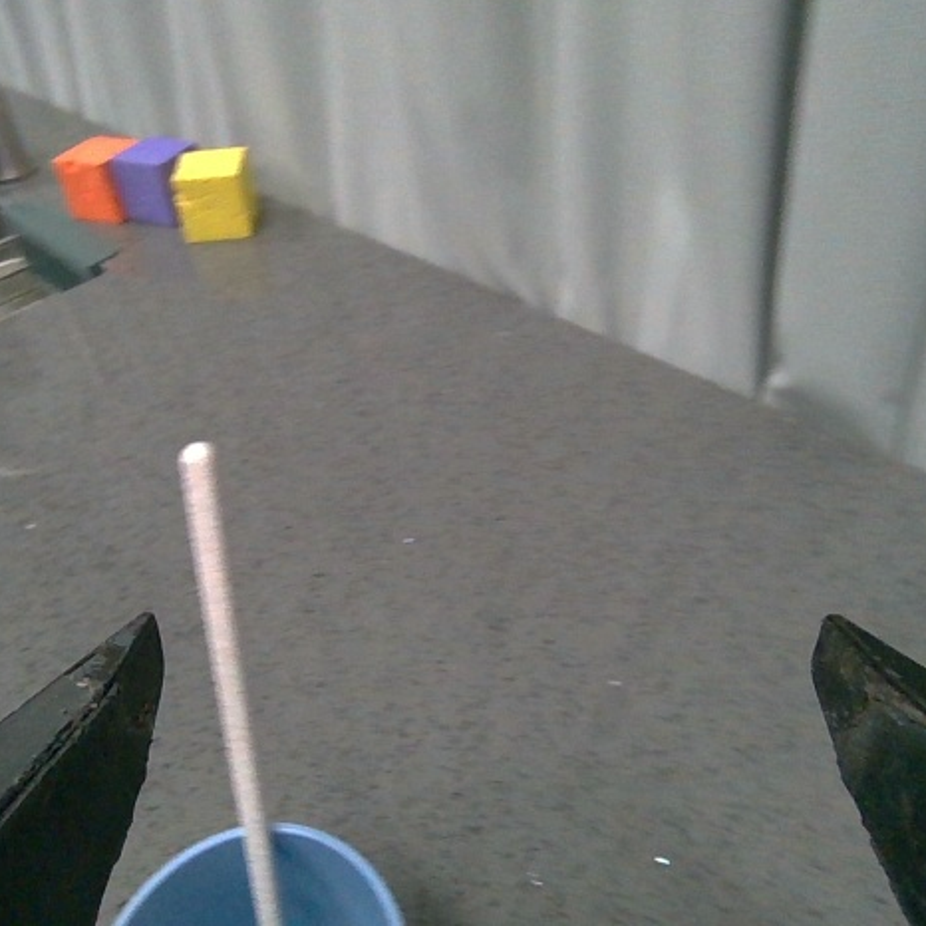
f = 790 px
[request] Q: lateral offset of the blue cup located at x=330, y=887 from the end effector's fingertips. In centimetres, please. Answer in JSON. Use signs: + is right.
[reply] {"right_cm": -3.0}
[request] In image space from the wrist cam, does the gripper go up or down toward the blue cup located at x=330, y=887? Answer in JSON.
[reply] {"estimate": "down"}
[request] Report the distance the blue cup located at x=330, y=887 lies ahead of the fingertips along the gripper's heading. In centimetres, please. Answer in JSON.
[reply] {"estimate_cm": 5.6}
